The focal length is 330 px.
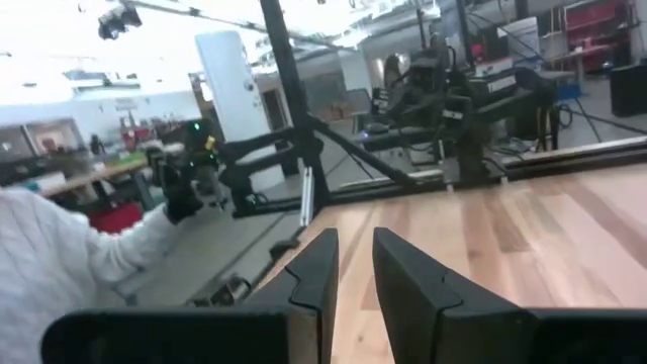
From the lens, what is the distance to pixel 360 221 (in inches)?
26.86

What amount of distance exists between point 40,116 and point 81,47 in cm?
94.9

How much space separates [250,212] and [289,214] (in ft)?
0.450

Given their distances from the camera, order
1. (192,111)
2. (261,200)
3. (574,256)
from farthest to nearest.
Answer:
(192,111)
(261,200)
(574,256)

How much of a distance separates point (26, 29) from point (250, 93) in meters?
2.414

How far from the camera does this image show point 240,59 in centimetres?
384.9

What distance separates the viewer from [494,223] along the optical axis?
0.528m

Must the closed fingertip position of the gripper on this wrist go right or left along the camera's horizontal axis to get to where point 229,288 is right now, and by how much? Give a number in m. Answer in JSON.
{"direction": "left", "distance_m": 0.148}

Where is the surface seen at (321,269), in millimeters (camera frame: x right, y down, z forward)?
(-1, 19, 75)

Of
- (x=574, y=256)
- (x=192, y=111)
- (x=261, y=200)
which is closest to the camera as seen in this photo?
(x=574, y=256)

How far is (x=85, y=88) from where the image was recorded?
3903 millimetres

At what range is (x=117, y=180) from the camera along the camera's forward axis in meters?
2.883

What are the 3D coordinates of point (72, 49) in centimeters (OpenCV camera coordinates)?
(-294.9, -158.3, 379.7)

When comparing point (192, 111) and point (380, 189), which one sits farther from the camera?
point (192, 111)

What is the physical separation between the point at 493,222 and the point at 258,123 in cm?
373.3

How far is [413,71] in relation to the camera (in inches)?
23.25

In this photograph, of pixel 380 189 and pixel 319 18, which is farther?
pixel 319 18

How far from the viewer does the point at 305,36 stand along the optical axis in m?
4.169

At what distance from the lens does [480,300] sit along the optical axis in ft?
0.201

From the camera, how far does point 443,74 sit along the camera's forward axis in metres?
0.578

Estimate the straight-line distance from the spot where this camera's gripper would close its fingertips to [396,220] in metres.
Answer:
0.550

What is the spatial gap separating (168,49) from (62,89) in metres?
1.308

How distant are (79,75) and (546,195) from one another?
15.867 feet

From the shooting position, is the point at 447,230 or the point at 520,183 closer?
the point at 447,230

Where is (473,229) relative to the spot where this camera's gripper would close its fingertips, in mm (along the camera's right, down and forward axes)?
(230, 53, 423)

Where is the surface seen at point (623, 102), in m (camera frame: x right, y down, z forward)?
(3.264, -0.903, 3.578)

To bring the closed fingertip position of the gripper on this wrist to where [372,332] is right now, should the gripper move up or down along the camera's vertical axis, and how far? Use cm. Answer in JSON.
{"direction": "down", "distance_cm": 14.7}
